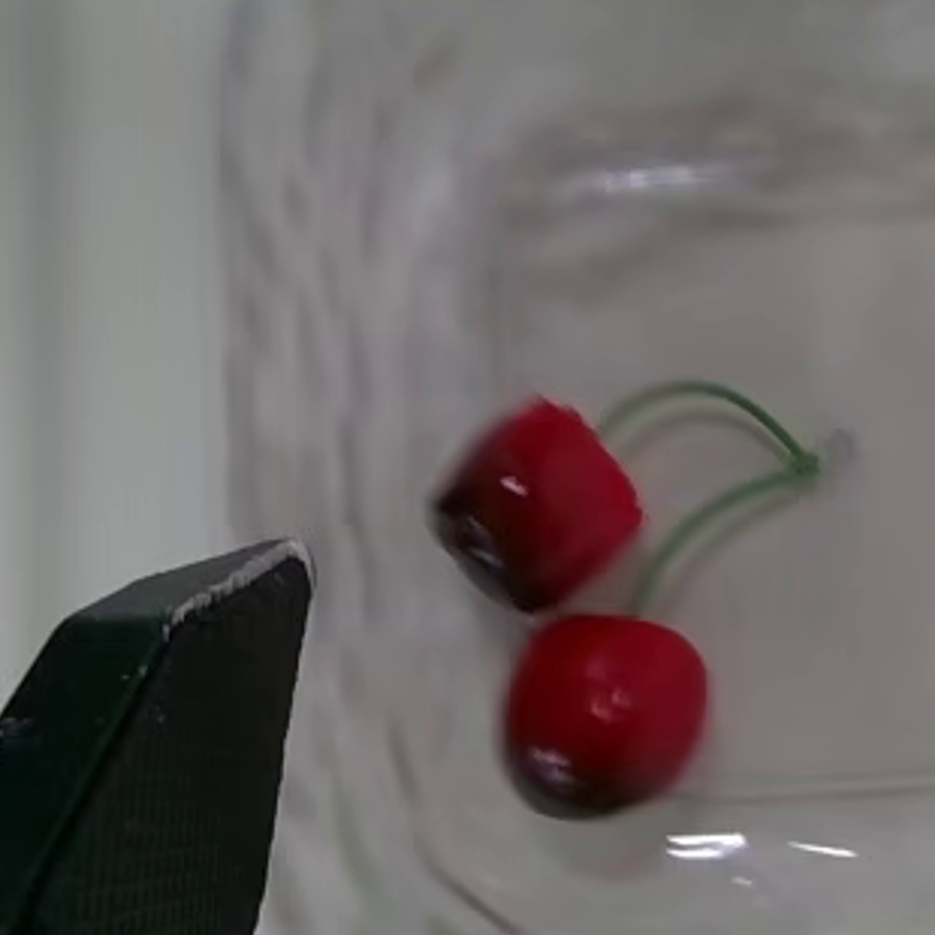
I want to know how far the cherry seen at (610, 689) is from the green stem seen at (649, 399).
About 4.8 centimetres.
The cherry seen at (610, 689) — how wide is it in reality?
About 2.8 centimetres.
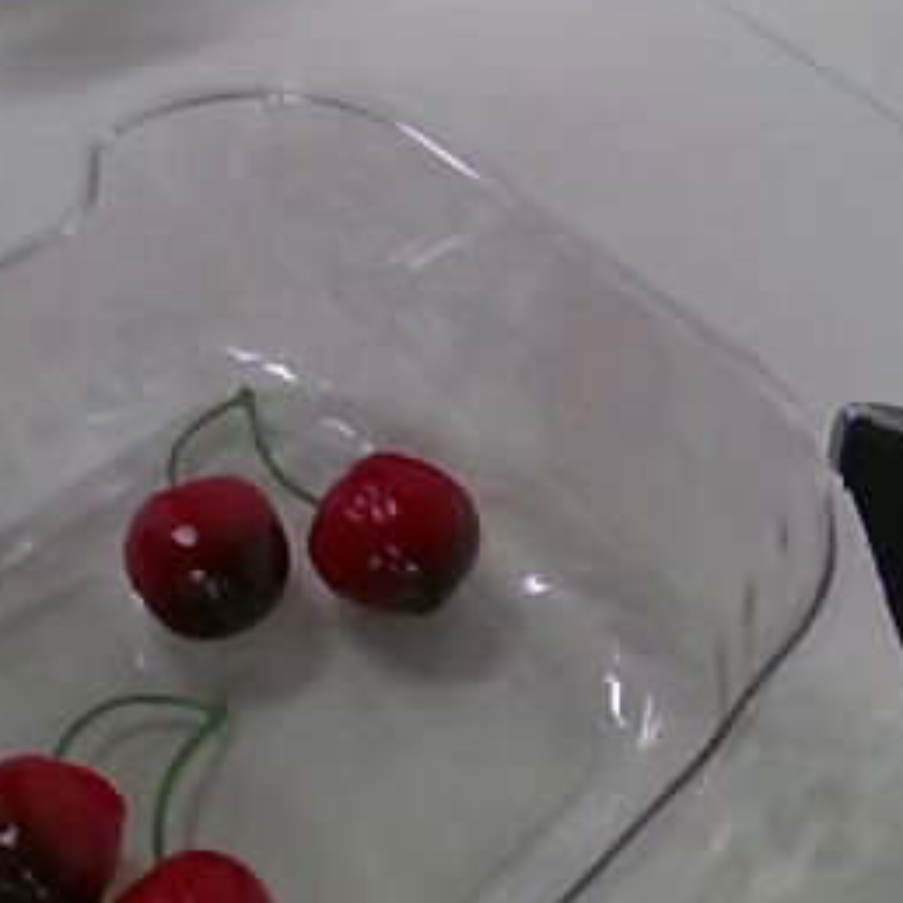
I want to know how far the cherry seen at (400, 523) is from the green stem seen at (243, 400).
About 6.1 centimetres.
